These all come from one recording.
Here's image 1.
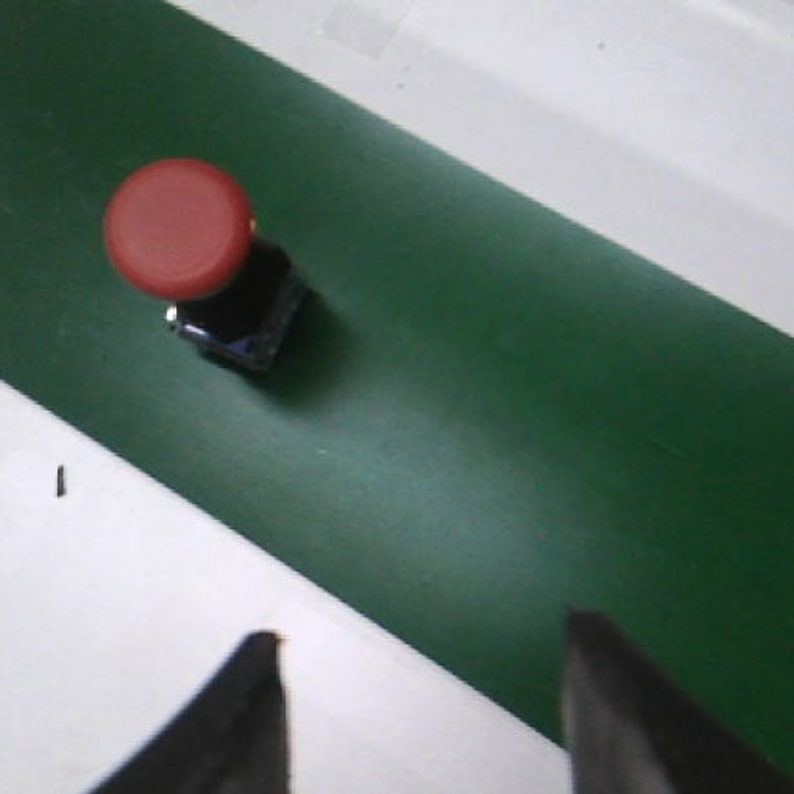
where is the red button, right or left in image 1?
Left.
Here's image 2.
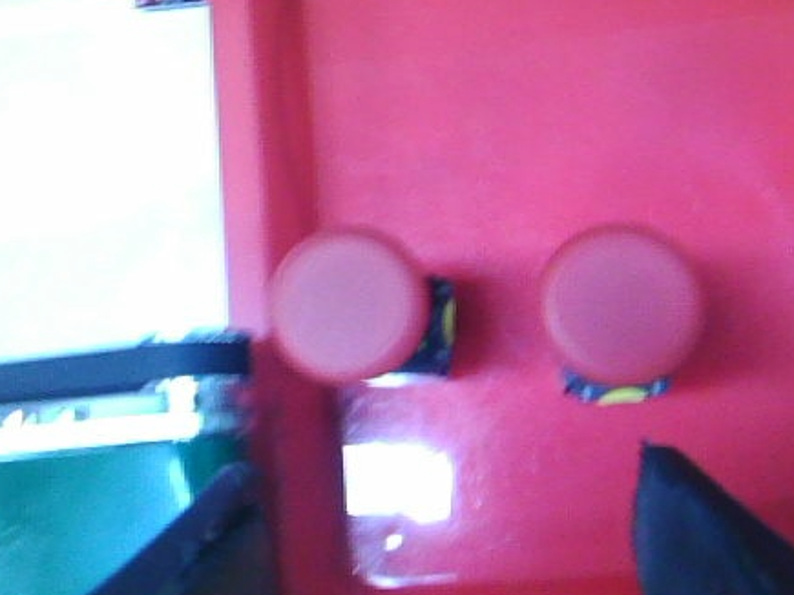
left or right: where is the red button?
Right.
